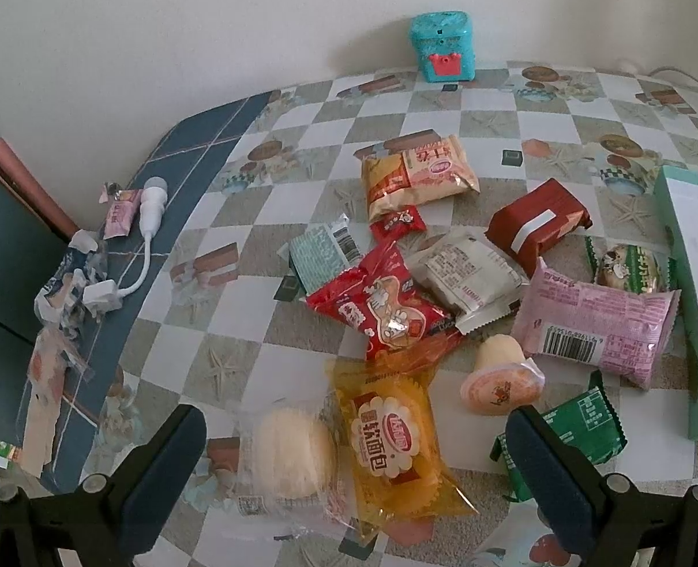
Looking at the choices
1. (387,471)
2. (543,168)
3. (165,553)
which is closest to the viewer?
(387,471)

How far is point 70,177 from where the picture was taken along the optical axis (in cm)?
92.5

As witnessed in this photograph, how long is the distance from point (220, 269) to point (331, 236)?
13.6cm

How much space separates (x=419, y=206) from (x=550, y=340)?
168 mm

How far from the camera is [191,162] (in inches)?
20.24

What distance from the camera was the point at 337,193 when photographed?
347 mm

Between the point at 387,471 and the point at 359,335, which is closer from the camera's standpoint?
the point at 387,471

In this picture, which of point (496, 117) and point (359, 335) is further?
point (496, 117)

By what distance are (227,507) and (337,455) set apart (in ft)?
0.322

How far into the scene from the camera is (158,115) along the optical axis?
66.3 cm

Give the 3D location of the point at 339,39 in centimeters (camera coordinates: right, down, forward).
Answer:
(-1.6, -38.9, 46.7)

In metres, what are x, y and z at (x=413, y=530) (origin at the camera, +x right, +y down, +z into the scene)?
(0.037, 0.144, 0.168)

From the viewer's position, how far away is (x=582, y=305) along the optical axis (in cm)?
16.9

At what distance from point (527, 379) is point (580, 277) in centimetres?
10.8

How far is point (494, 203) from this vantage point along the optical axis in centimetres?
28.2

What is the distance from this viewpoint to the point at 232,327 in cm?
29.6

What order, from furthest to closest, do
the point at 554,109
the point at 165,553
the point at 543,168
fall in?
the point at 554,109
the point at 543,168
the point at 165,553

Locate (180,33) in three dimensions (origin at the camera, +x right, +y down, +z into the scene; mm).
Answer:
(-313, -473, 483)

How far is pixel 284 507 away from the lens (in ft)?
0.641

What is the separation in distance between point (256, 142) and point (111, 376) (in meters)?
0.362

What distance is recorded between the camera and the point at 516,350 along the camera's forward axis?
0.187 metres

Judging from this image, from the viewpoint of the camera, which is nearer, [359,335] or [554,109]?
[359,335]

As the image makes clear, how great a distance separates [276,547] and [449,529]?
0.112m
